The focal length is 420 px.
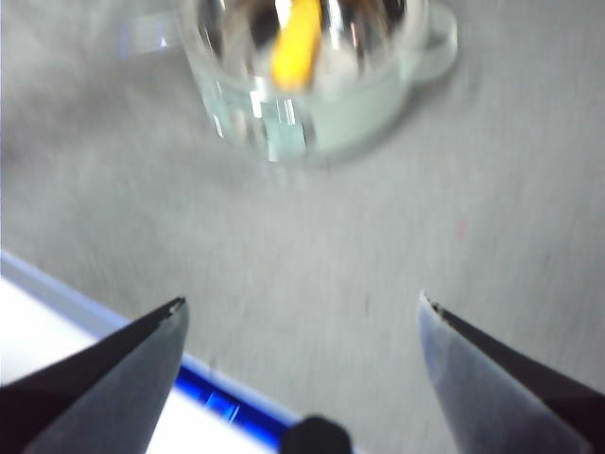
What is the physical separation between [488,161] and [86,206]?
0.449 m

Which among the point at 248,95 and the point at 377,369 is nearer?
the point at 248,95

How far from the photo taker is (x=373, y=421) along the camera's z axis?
1.275 feet

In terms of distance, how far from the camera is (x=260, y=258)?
0.448m

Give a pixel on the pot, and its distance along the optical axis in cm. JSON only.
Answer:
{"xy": [360, 104], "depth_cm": 38.9}

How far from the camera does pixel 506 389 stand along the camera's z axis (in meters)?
0.088

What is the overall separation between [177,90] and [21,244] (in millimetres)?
248

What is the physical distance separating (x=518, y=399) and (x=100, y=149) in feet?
1.711

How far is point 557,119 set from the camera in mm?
487

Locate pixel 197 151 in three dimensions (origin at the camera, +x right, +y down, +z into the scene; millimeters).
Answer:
(-132, -86, 497)

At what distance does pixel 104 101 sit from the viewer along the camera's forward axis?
525mm

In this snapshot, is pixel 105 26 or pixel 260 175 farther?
pixel 105 26

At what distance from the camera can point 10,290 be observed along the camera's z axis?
1.476 ft

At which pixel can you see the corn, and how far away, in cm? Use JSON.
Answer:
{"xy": [297, 39], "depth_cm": 45.5}

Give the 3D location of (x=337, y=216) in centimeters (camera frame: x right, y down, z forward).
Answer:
(2.9, -1.0, 46.1)

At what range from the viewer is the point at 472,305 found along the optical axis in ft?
1.379

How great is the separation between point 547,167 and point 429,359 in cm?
42.4

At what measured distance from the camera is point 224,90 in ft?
1.259

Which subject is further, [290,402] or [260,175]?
[260,175]
